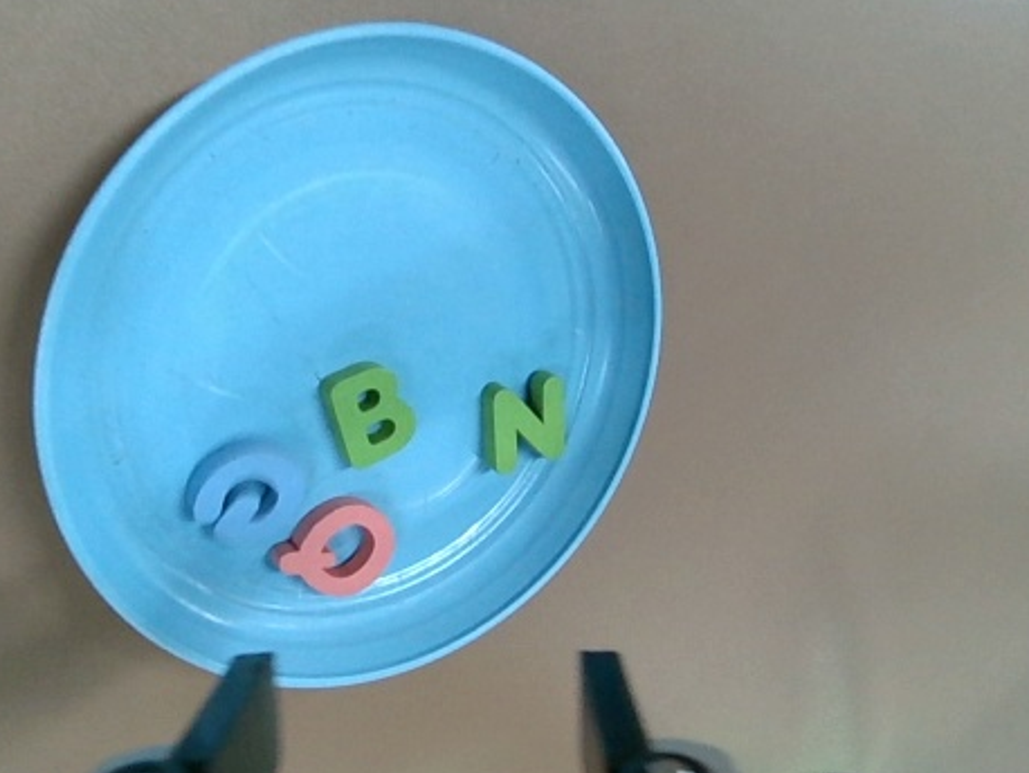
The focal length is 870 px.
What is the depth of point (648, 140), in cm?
30.9
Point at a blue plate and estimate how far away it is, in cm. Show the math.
Position in the image: (392, 196)
Edge pixels: (348, 28), (348, 681)
Size in the image = 681 − 28 = 653 px
Real size ≈ 19.4 cm
Distance from the camera = focal length × real size / size in the image = 870 × 19.4 / 653 = 25.8 cm
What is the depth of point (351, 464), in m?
0.27
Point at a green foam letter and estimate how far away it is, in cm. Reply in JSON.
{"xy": [511, 416], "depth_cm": 29.6}
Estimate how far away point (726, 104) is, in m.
0.32
